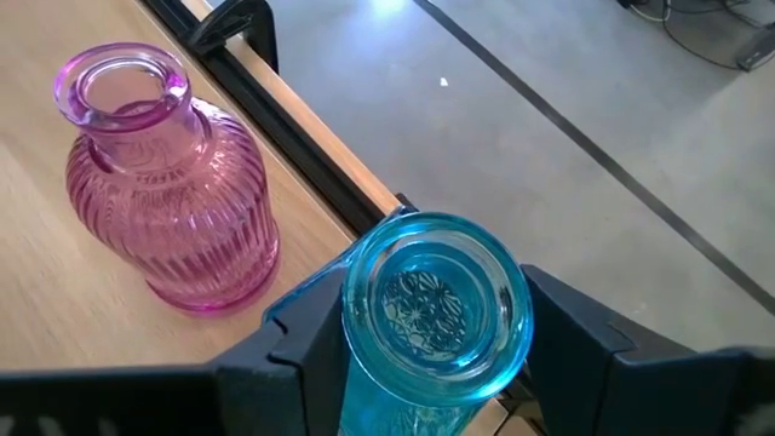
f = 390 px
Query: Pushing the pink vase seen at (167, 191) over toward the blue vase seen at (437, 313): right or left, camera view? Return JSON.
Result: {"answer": "right"}
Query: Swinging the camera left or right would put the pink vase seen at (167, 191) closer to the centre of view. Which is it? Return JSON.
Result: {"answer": "left"}
